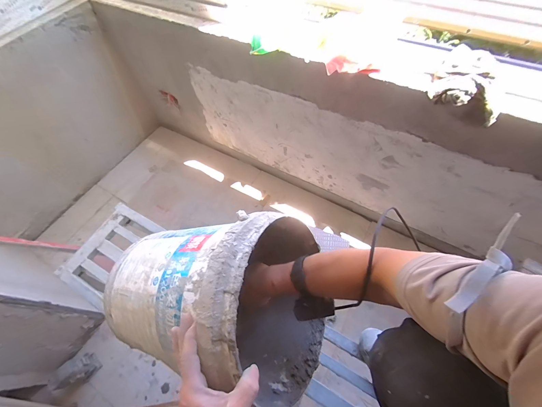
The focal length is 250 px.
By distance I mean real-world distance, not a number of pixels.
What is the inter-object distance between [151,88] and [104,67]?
0.242m

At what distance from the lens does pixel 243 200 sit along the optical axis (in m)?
1.552

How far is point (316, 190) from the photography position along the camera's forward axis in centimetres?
150.0

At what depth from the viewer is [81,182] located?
1.608 metres

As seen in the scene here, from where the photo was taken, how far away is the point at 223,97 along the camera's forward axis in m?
1.272

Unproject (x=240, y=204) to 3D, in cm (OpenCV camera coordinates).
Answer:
(-18.5, 0.7, 153.2)

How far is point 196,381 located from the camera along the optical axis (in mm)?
296

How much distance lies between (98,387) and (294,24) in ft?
5.526

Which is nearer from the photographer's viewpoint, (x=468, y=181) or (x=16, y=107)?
(x=468, y=181)

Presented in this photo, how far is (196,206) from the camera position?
155.2 cm

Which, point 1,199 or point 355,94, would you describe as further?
point 1,199

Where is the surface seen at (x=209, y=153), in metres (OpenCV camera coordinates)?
(-0.427, -0.343, 1.725)

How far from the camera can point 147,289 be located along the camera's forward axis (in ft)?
1.403

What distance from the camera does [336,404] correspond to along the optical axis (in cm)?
57.5

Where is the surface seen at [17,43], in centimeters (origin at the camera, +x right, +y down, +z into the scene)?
(-110.9, -69.9, 109.2)

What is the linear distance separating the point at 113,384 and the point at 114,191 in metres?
1.065

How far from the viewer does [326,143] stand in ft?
3.844

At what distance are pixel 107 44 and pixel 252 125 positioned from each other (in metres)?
0.911

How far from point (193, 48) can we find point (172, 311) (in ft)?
3.783

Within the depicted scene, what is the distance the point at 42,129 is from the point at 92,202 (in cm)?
47.5

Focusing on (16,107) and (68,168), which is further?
(68,168)

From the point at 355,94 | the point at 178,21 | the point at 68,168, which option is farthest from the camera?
the point at 68,168

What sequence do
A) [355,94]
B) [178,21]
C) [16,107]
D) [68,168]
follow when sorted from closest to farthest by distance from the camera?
[355,94] < [178,21] < [16,107] < [68,168]
